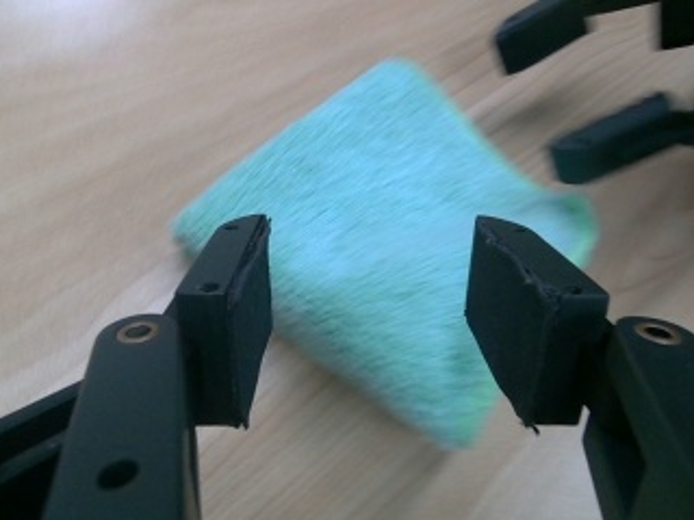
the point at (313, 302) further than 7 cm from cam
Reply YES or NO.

YES.

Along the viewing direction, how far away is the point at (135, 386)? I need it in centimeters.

The point at (135, 386) sits about 6.2 cm away.

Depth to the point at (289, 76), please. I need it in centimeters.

It's roughly 22.6 cm from the lens.

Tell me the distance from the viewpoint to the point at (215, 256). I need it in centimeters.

The point at (215, 256) sits about 8.8 cm away.

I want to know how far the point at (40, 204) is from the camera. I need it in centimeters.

18.0 cm, roughly.

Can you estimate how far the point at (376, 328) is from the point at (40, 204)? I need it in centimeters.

The distance is about 13.8 cm.

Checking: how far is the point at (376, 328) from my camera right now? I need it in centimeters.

15.7 cm, roughly.

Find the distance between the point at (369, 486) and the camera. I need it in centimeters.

The depth is 16.2 cm.

